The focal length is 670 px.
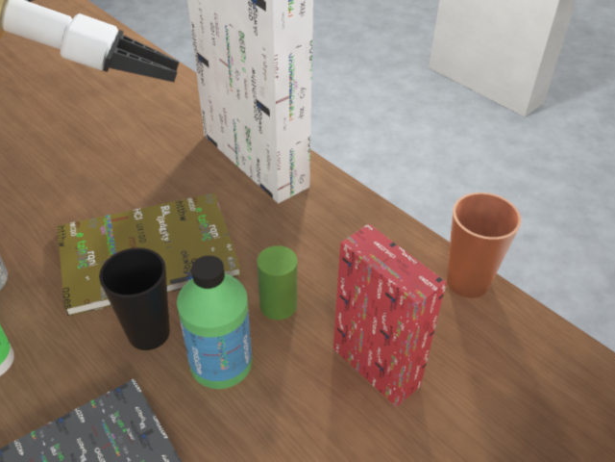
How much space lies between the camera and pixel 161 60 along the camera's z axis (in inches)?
35.14

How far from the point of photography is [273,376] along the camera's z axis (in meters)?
0.72

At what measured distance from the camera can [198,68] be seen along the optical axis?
3.009ft

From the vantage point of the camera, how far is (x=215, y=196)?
2.930ft

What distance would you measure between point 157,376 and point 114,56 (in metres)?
0.40

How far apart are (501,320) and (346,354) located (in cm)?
19.1

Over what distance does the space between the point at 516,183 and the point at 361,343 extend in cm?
132.6

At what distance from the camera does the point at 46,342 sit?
0.74 m

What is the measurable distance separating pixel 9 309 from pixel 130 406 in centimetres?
22.0

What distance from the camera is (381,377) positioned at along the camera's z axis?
68.7 centimetres

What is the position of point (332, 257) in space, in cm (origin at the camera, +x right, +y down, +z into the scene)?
(3.1, 3.3, 83.8)

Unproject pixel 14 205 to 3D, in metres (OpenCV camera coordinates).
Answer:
(-0.395, -0.034, 0.897)

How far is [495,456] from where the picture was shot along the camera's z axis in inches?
25.85

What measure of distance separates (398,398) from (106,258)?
15.31 inches

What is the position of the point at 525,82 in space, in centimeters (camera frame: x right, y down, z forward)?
(65.7, -44.8, 202.2)

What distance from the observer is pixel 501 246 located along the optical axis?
72.1cm

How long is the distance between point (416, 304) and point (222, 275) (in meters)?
0.18

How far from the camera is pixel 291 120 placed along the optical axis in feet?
2.70
